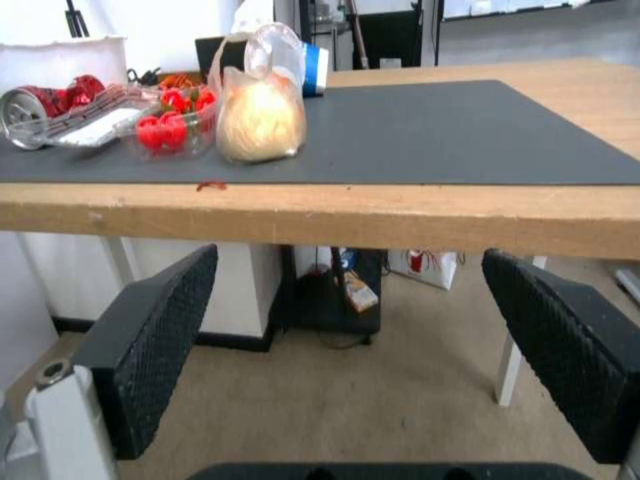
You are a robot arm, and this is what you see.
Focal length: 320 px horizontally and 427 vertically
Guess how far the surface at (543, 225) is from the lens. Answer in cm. The surface at (543, 225) sits about 17.8 centimetres away.
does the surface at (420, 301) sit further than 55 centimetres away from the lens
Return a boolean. true
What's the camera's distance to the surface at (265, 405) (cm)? Depth: 98.8 centimetres.
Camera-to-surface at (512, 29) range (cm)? Roughly 237.0 centimetres.
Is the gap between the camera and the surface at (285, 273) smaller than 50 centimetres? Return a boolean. false
